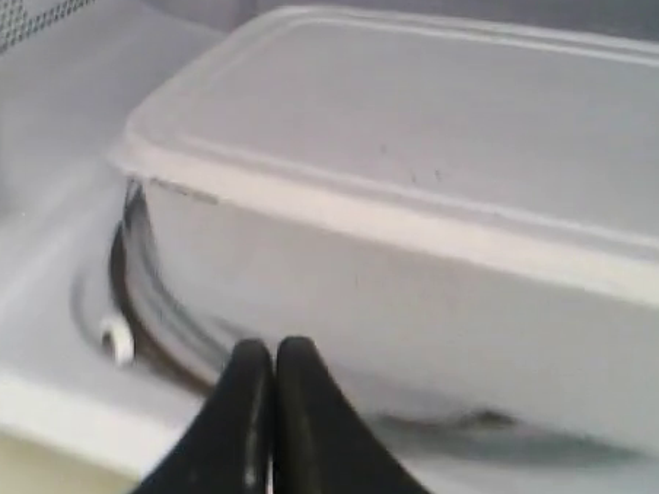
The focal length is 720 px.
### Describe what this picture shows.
A blurry close-up shows a large white box-like object with a rounded-corner top, a dark cable-like strip and a small white piece beside it, and dark gripper fingers at the bottom.

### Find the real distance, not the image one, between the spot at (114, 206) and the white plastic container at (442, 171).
0.140 metres.

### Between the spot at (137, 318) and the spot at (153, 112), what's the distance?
0.069 metres.

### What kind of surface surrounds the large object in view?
It is surrounded by a pale, whitish surface with a raised edge at the front.

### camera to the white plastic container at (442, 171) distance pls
0.172 metres.

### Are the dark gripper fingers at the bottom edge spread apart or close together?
Close together

